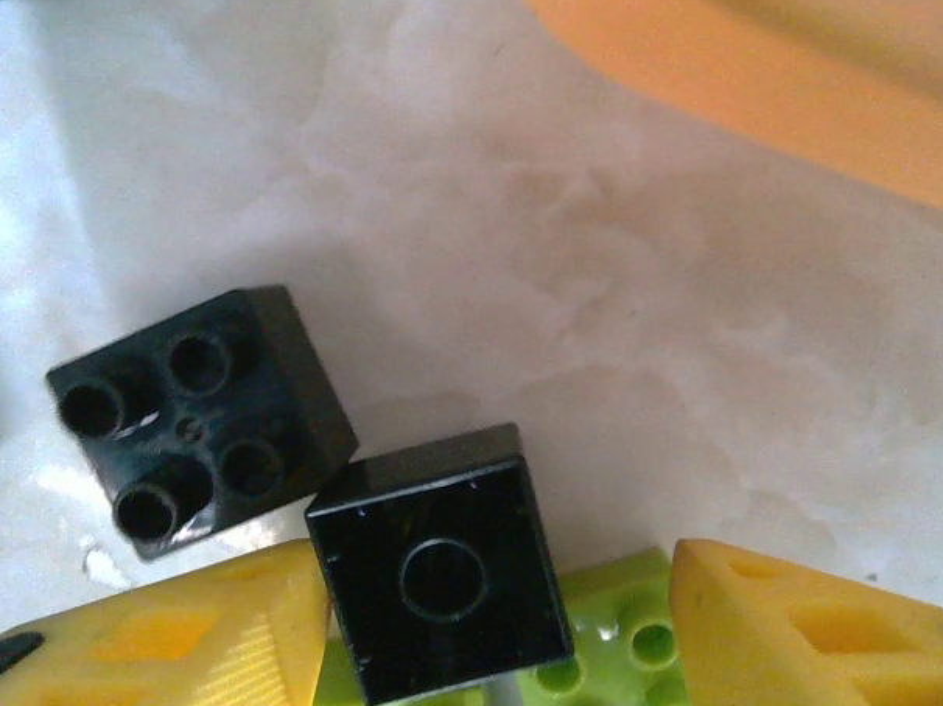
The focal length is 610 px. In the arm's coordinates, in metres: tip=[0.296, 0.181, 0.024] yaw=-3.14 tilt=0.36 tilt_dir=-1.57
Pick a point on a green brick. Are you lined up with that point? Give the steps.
Green brick: at (624, 666)
Where the gripper would land: (502, 570)
Offset right in the picture ≈ 0.021 m
Offset up in the picture ≈ -0.021 m
Picture right, in the arm's axes = (cos(yaw), sin(yaw)) = (cos(-3.14), sin(-3.14)) = (-1.000, -0.002)
Picture up, in the arm's axes = (-sin(yaw), cos(yaw)) = (0.002, -1.000)
Move = offset right · picture right + offset up · picture up = 0.021 · (-1.000, -0.002) + (-0.021) · (0.002, -1.000) = (-0.021, 0.021) m
Target = tip + move = (0.296, 0.181) + (-0.021, 0.021) = (0.275, 0.202) m
Distance to move = √((-0.021)² + 0.021²) = 0.030 m
Lined up (within 0.02 m)? 0.030 ≥ 0.02, so no
